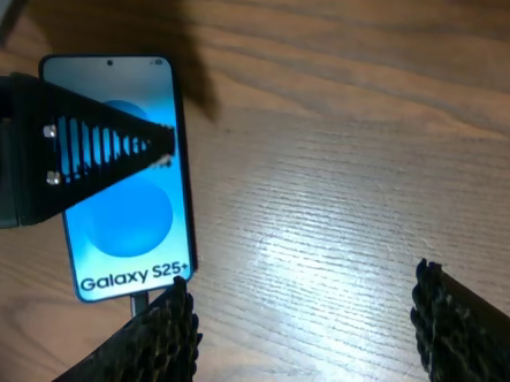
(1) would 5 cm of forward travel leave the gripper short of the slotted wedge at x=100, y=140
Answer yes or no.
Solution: Yes.
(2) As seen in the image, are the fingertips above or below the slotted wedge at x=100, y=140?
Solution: Below.
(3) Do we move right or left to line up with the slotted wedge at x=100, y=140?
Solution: Left.
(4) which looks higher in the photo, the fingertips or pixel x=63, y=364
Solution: The fingertips.
